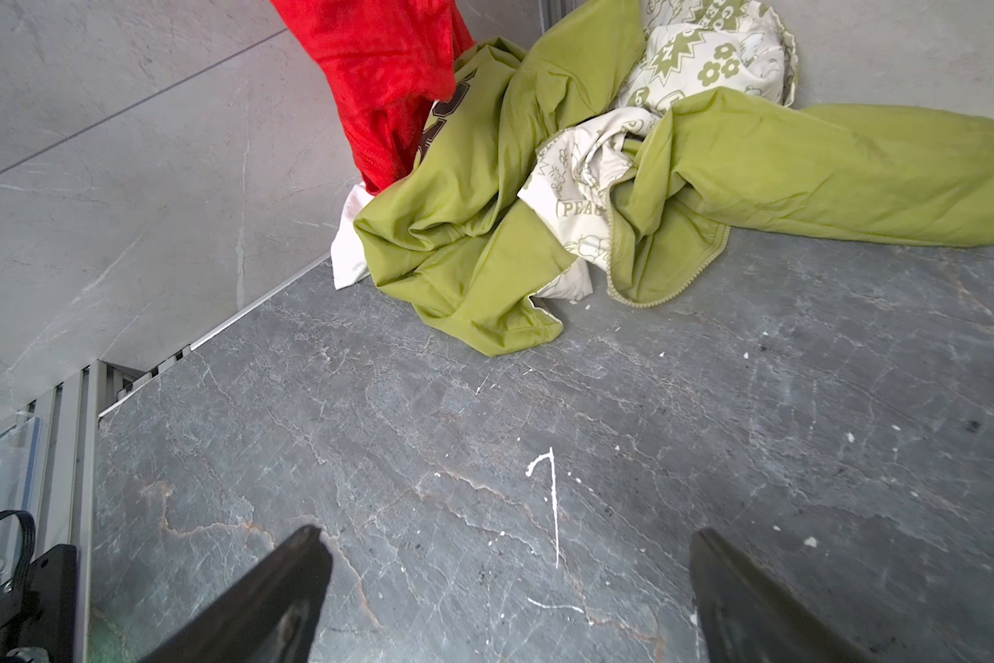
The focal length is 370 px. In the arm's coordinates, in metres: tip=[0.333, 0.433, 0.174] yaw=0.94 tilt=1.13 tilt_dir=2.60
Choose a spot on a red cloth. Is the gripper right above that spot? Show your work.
Red cloth: at (384, 47)
Spot straight below the gripper: (558, 593)
Gap right in the picture: about -0.073 m
Gap up in the picture: about 0.275 m
Picture right, in the arm's axes = (cos(yaw), sin(yaw)) = (cos(0.94), sin(0.94)) = (0.590, 0.808)
Picture up, in the arm's axes = (-sin(yaw), cos(yaw)) = (-0.808, 0.590)
Move = gap right * picture right + gap up * picture up = -0.073 * (0.590, 0.808) + 0.275 * (-0.808, 0.590) = (-0.265, 0.103) m
Goal = tip + move = (0.333, 0.433) + (-0.265, 0.103) = (0.068, 0.536) m
Distance to move = sqrt((-0.265)^2 + 0.103^2) = 0.284 m
Lined up (within 0.02 m)? 0.284 >= 0.02, so no
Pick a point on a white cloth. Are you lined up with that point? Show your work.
White cloth: at (348, 250)
Spot straight below the gripper: (558, 593)
Gap right in the picture: about -0.195 m
Gap up in the picture: about 0.292 m
Picture right, in the arm's axes = (cos(yaw), sin(yaw)) = (cos(0.94), sin(0.94)) = (0.590, 0.808)
Picture up, in the arm's axes = (-sin(yaw), cos(yaw)) = (-0.808, 0.590)
Move = gap right * picture right + gap up * picture up = -0.195 * (0.590, 0.808) + 0.292 * (-0.808, 0.590) = (-0.351, 0.015) m
Goal = tip + move = (0.333, 0.433) + (-0.351, 0.015) = (-0.018, 0.448) m
Distance to move = sqrt((-0.351)^2 + 0.015^2) = 0.351 m
Lined up (within 0.02 m)? 0.351 >= 0.02, so no
